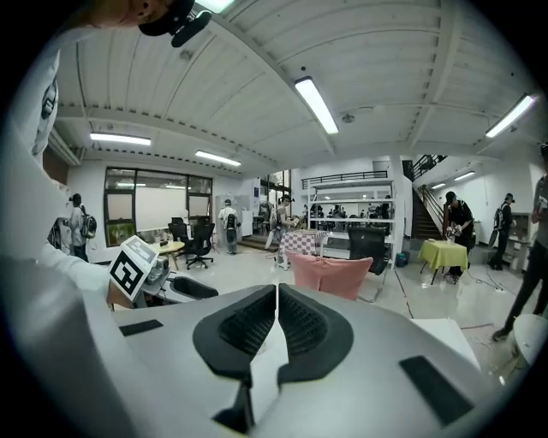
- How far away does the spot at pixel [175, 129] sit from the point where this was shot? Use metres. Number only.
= 2.01
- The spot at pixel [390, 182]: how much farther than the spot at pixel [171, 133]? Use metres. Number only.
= 0.43
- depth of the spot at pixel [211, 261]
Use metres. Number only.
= 3.39
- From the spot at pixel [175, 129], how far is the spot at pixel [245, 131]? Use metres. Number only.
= 1.56
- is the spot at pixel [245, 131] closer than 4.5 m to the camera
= Yes
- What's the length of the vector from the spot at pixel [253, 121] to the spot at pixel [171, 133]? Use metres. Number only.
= 1.80
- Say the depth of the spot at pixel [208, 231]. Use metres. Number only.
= 2.92
